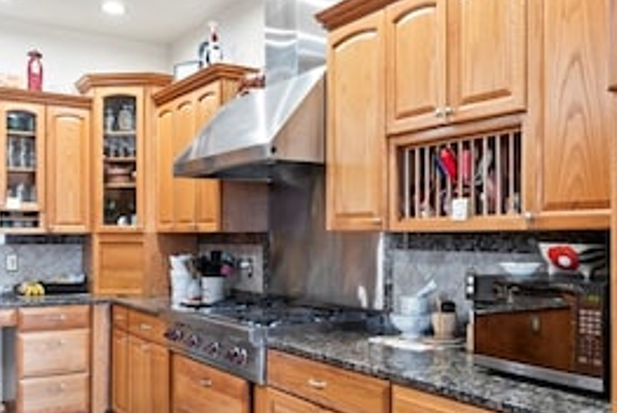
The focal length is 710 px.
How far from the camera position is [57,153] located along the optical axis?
18.1 ft

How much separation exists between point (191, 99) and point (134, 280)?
1441mm

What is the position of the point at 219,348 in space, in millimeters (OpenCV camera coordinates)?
(-408, 686, 3488)

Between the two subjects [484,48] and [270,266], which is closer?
[484,48]

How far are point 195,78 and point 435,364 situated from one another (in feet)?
9.69

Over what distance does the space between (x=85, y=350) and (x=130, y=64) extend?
2399 millimetres

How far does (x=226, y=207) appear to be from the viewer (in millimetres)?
4470

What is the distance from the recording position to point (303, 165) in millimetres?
3689

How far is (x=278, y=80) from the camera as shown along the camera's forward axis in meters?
3.90

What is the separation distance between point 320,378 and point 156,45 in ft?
14.3

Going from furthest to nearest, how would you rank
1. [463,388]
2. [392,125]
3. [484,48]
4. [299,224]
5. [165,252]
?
1. [165,252]
2. [299,224]
3. [392,125]
4. [484,48]
5. [463,388]

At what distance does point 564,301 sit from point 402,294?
1.56 metres

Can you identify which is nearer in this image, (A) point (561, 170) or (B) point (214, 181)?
(A) point (561, 170)

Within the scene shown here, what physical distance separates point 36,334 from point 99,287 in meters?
0.59

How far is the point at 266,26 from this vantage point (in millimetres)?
4028

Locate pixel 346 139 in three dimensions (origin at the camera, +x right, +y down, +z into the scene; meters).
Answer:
(0.18, -0.29, 3.13)

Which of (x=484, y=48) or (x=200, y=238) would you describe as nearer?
(x=484, y=48)

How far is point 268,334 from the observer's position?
312cm

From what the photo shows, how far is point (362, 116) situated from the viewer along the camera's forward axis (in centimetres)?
303

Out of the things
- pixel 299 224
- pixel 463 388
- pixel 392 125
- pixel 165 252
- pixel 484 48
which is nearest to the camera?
pixel 463 388

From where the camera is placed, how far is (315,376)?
2693 mm

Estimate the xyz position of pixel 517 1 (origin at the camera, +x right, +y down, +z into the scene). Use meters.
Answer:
(0.68, -0.66, 2.26)

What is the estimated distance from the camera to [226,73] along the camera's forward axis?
447 cm
